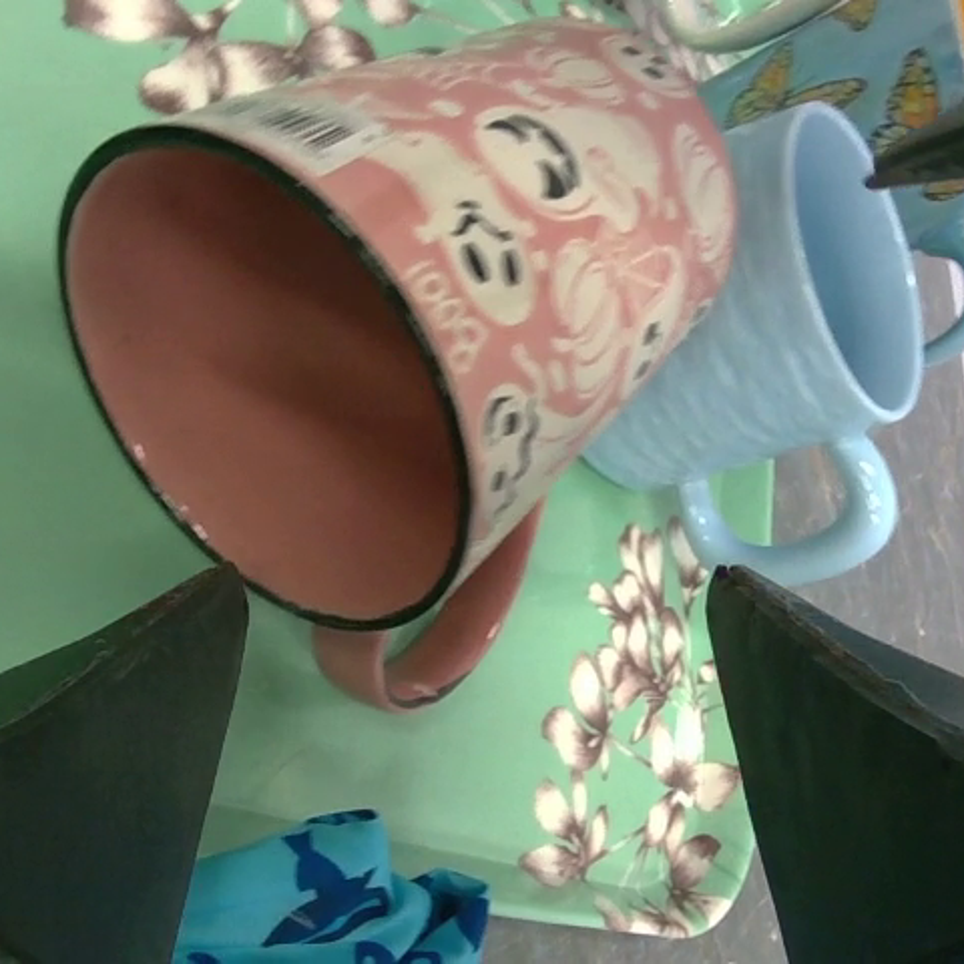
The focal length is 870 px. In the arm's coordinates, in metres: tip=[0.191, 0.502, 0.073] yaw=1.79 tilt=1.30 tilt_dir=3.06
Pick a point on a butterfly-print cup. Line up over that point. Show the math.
Butterfly-print cup: at (822, 81)
Spot straight below the gripper: (279, 613)
Error right in the picture ≈ 0.132 m
Error up in the picture ≈ 0.174 m
Picture right, in the arm's axes = (cos(yaw), sin(yaw)) = (cos(1.79), sin(1.79)) = (-0.217, 0.976)
Picture up, in the arm's axes = (-sin(yaw), cos(yaw)) = (-0.976, -0.217)
Move = error right × picture right + error up × picture up = 0.132 × (-0.217, 0.976) + 0.174 × (-0.976, -0.217) = (-0.198, 0.091) m
Goal = tip + move = (0.191, 0.502) + (-0.198, 0.091) = (-0.007, 0.593) m
Length of the move = √((-0.198)² + 0.091²) = 0.218 m
Lined up to begin with (within 0.02 m)? 0.218 ≥ 0.02, so no
